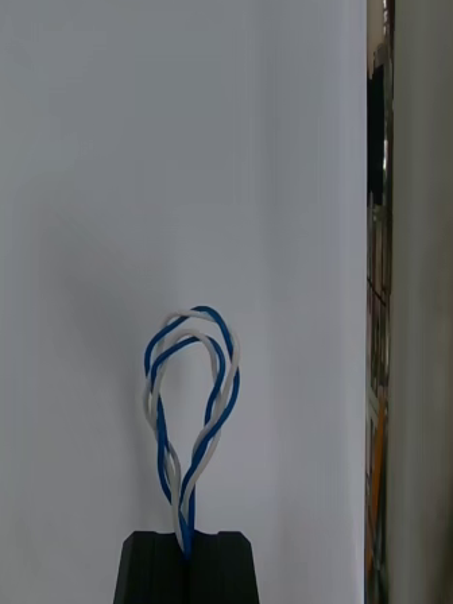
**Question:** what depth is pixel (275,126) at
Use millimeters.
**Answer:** About 122 millimeters.

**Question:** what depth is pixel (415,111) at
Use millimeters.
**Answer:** About 113 millimeters.

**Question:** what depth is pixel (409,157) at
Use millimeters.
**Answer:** About 117 millimeters.

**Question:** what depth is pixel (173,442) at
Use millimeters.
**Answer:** About 143 millimeters.

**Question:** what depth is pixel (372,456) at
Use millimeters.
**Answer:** About 148 millimeters.

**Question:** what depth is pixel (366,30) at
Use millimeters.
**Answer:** About 118 millimeters.

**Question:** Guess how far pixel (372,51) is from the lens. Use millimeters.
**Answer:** About 119 millimeters.

